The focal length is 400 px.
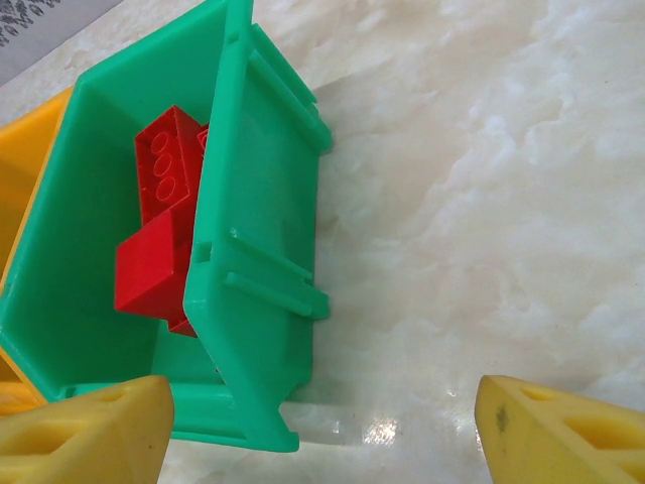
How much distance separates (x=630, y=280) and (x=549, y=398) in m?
0.078

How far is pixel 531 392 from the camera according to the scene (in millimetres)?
80

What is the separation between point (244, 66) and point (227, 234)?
0.068 meters

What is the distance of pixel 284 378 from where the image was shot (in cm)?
14.7

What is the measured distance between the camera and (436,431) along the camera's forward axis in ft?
0.462

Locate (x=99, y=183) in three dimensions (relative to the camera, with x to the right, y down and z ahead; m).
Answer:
(-0.117, -0.033, 0.205)

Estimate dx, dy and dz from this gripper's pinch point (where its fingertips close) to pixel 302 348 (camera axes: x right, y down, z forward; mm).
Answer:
(-9, 7, 71)

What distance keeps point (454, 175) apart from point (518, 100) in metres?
0.042

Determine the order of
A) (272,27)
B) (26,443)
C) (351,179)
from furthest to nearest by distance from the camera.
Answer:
(272,27), (351,179), (26,443)

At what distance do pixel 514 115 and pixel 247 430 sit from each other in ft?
0.535

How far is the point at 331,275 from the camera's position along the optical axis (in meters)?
0.185

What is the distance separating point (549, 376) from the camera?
13.0 centimetres

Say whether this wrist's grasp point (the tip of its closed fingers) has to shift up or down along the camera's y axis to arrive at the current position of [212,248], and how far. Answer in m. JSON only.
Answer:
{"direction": "up", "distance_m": 0.035}

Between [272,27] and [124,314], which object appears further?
[272,27]

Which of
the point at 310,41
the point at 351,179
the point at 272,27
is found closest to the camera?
the point at 351,179

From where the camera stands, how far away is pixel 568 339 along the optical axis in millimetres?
131

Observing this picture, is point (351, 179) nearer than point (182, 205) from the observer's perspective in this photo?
No

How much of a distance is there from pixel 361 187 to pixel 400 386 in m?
0.094

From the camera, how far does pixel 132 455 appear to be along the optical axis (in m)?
0.075

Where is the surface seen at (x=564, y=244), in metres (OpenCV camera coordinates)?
(0.087, -0.001, 0.141)

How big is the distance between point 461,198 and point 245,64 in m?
0.101

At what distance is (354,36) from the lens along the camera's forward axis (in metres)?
0.235

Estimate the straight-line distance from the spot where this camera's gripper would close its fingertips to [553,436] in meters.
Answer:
0.047

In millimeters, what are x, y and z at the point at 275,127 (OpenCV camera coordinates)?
(-20, -50, 166)

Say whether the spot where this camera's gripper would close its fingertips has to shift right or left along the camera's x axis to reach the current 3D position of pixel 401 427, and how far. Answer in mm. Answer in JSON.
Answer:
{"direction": "right", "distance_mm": 29}

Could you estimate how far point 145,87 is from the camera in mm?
208

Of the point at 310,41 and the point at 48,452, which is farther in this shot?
the point at 310,41
